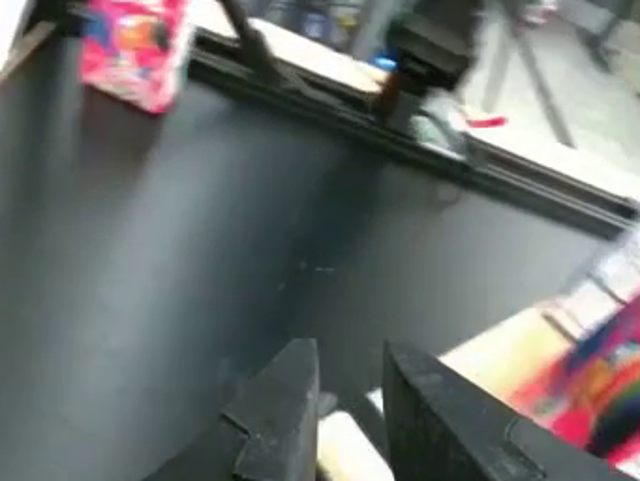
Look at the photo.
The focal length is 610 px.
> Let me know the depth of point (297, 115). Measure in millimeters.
636 mm
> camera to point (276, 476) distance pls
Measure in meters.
0.061 m
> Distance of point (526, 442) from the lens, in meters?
0.068 m
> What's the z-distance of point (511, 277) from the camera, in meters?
0.582 m
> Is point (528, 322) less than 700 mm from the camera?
yes
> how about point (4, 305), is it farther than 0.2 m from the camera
yes
